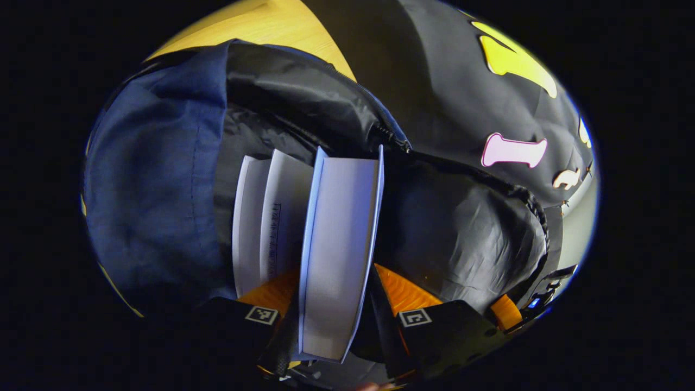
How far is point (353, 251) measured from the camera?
82 millimetres

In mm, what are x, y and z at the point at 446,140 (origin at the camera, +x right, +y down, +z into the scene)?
(305, -198, 440)

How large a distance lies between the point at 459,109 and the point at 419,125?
0.137m

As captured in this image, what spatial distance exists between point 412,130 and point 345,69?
28.3 cm

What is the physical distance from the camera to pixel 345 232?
0.084 metres

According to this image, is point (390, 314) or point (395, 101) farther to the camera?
point (395, 101)

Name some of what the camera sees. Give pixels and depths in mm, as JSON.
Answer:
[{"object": "pale cover", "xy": [339, 244], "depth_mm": 83}]

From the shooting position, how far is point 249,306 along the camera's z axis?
5.1 cm

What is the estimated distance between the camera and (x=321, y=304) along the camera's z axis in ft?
0.254

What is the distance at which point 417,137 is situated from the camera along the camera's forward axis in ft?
1.554

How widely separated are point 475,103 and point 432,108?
4.78 inches

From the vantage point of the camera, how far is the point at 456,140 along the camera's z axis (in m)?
0.420

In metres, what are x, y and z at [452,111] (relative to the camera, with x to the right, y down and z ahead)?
(0.268, -0.248, 0.324)

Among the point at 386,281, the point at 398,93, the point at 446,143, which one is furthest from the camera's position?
the point at 446,143

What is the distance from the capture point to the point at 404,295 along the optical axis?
79 mm

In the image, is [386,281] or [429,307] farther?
[386,281]

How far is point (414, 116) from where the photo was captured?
0.399 meters

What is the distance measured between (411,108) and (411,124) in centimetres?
6.5
